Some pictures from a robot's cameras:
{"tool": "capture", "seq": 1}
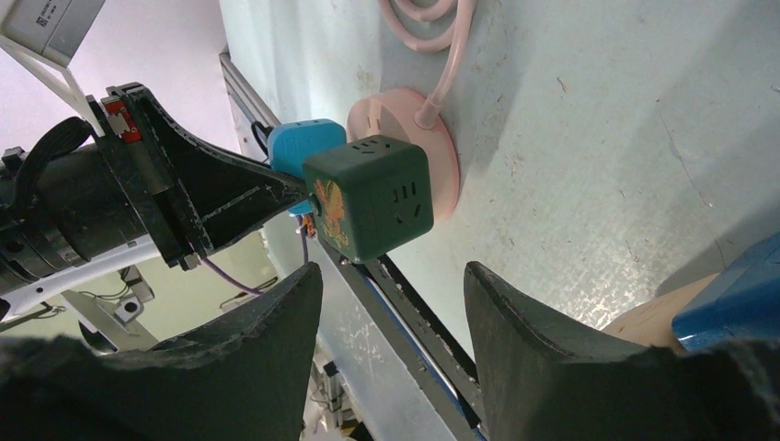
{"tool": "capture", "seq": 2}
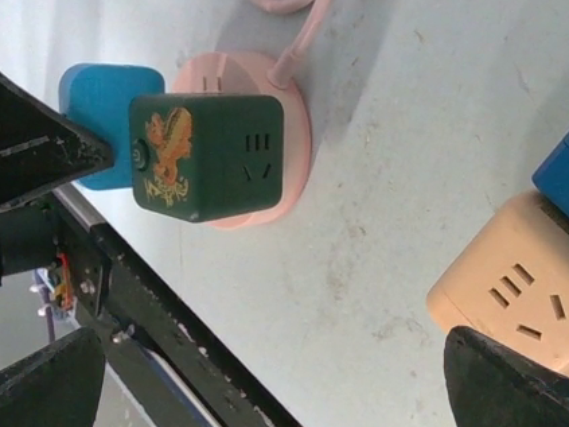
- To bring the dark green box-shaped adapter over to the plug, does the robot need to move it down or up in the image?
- down
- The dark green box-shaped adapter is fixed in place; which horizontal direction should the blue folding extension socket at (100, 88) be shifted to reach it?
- right
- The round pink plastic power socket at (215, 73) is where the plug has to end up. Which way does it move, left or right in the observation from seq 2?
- left
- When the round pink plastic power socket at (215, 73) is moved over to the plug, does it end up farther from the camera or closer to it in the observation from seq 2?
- closer
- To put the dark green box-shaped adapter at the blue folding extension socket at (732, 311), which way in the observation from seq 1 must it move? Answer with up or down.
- down
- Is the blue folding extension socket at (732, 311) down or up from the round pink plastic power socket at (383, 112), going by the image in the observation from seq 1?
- down
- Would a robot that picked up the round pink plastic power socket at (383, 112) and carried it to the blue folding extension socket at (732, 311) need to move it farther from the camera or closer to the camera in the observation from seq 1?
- closer
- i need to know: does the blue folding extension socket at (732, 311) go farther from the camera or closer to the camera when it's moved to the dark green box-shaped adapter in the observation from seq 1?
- farther
